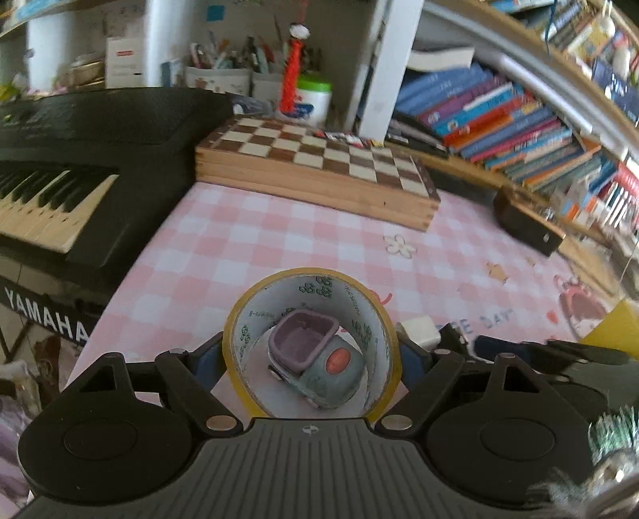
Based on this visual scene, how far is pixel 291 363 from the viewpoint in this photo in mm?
143

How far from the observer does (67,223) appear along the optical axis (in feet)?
0.729

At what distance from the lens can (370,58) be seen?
0.351 metres

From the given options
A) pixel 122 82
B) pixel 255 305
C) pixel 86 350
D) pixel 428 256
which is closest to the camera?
pixel 255 305

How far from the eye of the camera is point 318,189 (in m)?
0.318

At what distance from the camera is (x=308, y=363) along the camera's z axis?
0.458ft

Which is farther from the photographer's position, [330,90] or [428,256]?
[330,90]

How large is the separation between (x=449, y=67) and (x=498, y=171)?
0.248 m

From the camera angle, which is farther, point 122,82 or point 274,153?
point 122,82

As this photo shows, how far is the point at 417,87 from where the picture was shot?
0.414 m

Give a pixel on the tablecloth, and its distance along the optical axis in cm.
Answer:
[280,240], 28.0 cm

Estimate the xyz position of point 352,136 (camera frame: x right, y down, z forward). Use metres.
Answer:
(0.063, -0.185, 0.398)

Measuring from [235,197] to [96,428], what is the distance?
0.965ft

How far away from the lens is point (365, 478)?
0.044 metres

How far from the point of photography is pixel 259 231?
28.4 centimetres

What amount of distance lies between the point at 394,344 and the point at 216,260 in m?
0.175

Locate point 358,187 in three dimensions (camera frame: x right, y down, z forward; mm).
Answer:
(54, -84, 312)

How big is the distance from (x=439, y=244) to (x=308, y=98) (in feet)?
1.015

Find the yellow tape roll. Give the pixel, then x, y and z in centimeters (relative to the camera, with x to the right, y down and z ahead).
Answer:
[243, 311], at (-3.0, 2.1, 13.3)
